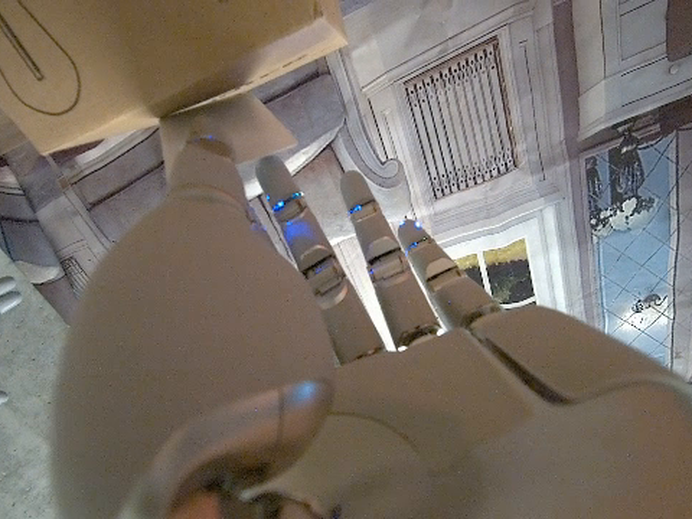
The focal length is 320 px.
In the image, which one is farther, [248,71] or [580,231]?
[580,231]

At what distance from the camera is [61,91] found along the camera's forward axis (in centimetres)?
13.5

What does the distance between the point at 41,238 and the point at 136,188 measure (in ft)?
0.860

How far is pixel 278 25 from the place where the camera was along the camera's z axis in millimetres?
124

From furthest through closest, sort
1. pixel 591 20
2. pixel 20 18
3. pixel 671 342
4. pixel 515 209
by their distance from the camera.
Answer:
pixel 671 342 → pixel 515 209 → pixel 591 20 → pixel 20 18

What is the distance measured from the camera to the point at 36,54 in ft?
0.419

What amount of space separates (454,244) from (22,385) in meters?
1.004

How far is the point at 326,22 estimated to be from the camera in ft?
0.441

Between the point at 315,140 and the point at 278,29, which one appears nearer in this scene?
the point at 278,29

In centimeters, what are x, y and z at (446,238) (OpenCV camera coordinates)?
(18.6, -3.5, 62.3)

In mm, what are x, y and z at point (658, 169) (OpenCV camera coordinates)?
(499, -132, 561)

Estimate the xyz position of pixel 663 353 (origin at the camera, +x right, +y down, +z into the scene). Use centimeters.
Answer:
(64.9, 17.9, 70.7)

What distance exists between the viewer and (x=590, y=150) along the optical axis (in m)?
0.556

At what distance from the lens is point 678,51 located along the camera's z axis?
0.498 m

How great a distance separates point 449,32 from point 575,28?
0.574 feet

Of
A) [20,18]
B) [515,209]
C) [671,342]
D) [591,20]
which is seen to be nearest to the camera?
[20,18]

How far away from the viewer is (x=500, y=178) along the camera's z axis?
22.62 inches

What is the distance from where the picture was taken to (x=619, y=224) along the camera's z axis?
601 mm

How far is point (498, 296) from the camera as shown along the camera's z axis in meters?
0.670

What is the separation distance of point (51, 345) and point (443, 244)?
969 millimetres

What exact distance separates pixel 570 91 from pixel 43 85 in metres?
0.635

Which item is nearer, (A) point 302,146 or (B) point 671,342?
(A) point 302,146

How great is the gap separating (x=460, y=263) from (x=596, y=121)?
284 mm
